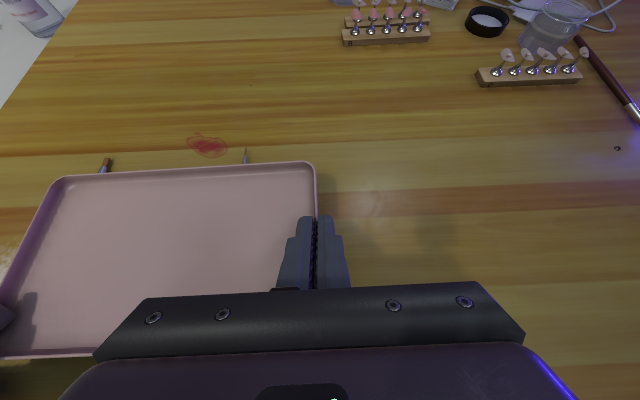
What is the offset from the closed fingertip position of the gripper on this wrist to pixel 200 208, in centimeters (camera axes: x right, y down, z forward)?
(-9.4, -1.3, 1.8)

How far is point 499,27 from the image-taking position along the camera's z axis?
303 millimetres

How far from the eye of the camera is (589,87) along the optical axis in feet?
0.897

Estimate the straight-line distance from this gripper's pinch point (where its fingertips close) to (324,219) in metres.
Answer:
0.015

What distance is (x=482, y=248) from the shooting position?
0.642ft

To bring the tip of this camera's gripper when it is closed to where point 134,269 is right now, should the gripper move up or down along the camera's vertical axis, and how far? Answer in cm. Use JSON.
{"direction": "down", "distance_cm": 3.1}

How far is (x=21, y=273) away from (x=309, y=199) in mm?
216

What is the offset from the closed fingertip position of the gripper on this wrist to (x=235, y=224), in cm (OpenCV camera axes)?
(-6.3, -0.1, 1.1)

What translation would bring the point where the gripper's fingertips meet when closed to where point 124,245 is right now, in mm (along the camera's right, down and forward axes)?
(-146, 15, 9)

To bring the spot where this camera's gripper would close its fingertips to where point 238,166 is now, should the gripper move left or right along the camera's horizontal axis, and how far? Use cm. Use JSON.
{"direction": "left", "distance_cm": 6.4}

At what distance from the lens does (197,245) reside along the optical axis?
16.9 centimetres

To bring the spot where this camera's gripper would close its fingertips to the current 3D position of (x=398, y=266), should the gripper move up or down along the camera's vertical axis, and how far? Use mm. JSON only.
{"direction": "down", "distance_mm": 36}

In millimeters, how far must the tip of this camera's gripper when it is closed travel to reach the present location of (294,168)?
57

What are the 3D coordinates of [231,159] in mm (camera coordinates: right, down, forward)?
(-93, -43, 237)

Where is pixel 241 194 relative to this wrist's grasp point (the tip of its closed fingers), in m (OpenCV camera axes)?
(-0.062, -0.025, 0.022)

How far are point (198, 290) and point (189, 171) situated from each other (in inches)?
3.78

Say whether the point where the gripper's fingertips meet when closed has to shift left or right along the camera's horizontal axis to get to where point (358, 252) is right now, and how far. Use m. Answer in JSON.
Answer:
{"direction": "right", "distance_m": 0.036}

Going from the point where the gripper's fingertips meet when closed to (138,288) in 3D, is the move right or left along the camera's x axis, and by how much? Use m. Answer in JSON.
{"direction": "left", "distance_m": 0.125}

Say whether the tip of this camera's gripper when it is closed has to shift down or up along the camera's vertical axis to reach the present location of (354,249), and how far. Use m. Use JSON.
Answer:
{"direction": "down", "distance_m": 0.023}

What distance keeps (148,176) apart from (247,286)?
0.428 ft
